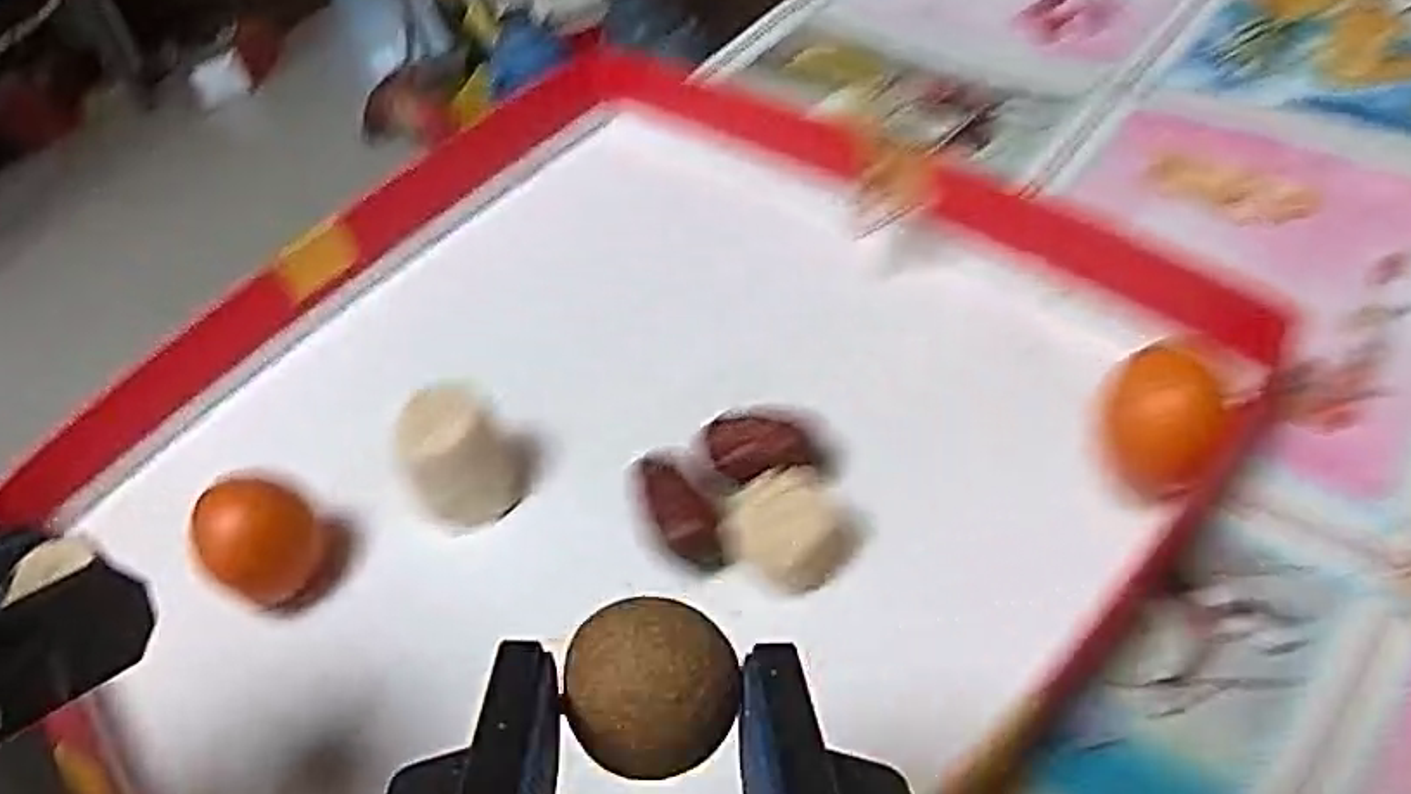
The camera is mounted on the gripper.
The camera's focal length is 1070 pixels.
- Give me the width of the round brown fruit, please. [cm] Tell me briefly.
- The span of the round brown fruit from edge to edge is 1.9 centimetres.
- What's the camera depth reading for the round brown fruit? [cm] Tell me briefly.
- The round brown fruit is at a depth of 11.1 centimetres.
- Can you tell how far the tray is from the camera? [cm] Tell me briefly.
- The camera is separated from the tray by 21.4 centimetres.
